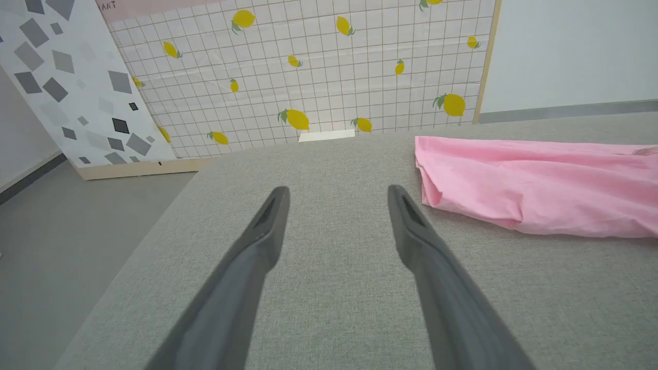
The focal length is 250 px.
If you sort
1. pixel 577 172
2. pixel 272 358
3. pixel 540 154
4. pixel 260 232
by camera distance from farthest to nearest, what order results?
1. pixel 540 154
2. pixel 577 172
3. pixel 272 358
4. pixel 260 232

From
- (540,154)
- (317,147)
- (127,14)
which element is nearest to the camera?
(540,154)

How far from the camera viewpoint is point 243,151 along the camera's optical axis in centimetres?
50.0

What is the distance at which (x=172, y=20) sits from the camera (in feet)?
2.57

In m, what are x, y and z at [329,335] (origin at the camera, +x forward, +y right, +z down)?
(0.199, 0.001, 0.131)

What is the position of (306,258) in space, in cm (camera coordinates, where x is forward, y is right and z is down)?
(25.7, -2.2, 8.7)

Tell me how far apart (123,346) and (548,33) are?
4.685 ft

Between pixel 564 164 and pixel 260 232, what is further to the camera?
pixel 564 164

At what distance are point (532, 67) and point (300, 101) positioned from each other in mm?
949

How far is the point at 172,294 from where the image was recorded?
25.2 centimetres

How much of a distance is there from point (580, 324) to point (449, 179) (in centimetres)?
17.0

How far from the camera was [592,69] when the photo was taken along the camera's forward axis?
98.0 cm

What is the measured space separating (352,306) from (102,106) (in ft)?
4.10

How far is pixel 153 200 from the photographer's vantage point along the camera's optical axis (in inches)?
40.22

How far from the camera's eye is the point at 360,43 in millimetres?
812

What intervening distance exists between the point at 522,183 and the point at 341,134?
29.59 inches

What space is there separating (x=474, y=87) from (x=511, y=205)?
0.80 meters

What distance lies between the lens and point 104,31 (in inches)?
31.56

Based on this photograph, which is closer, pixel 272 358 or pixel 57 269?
pixel 272 358

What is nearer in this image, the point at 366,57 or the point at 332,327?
the point at 332,327

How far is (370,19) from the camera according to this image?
0.77 metres

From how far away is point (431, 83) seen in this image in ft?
2.87

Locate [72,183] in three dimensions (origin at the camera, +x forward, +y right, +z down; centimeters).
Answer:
(125.3, -134.4, 5.0)
